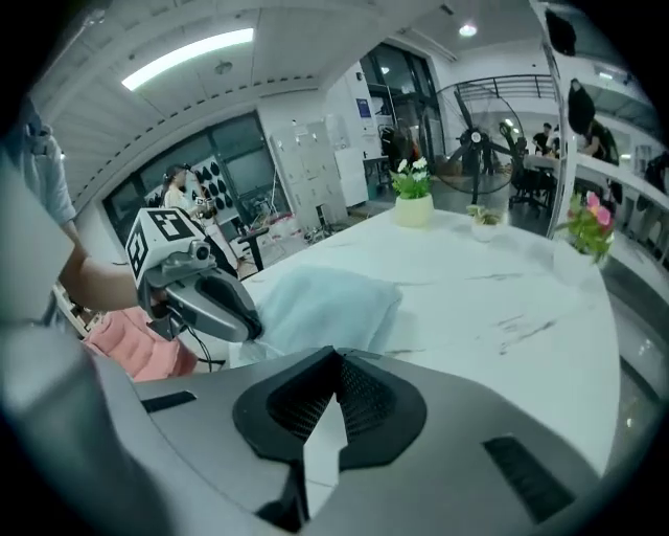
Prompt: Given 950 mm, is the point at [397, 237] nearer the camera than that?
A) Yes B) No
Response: A)

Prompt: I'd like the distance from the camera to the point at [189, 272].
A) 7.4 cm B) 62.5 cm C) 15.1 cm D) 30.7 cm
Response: C)

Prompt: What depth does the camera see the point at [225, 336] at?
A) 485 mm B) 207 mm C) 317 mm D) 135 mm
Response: D)

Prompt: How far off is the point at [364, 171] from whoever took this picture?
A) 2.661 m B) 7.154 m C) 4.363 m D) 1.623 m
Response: A)

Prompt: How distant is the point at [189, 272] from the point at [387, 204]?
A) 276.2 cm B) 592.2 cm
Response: A)

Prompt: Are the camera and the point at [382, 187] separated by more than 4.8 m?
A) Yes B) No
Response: B)

